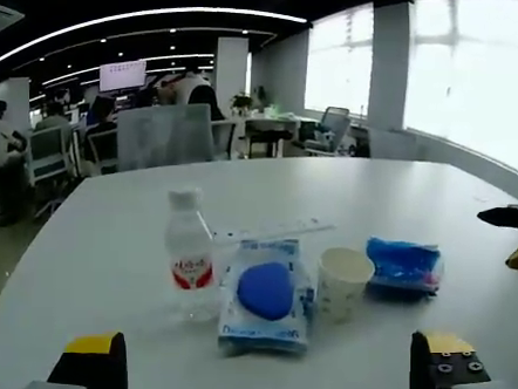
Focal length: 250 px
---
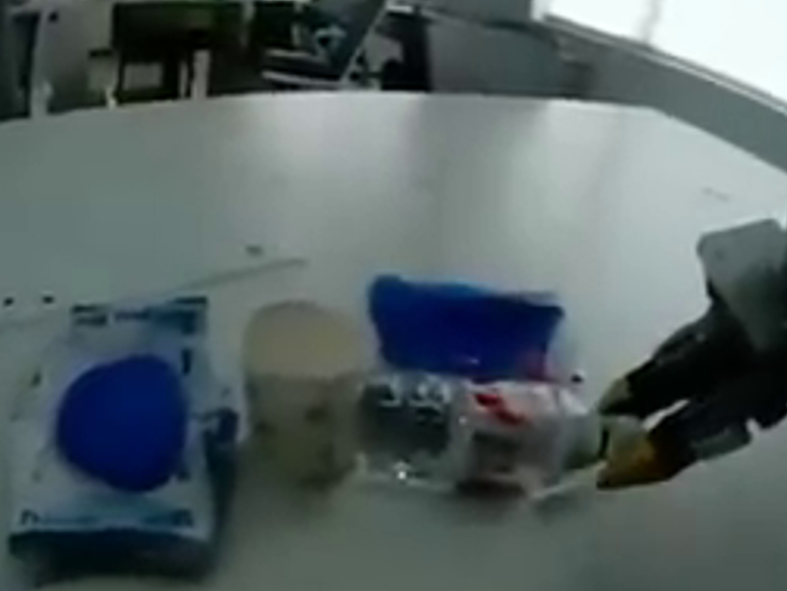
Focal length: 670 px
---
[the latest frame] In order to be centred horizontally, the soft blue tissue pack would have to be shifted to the right.
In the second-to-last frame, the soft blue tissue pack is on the right.
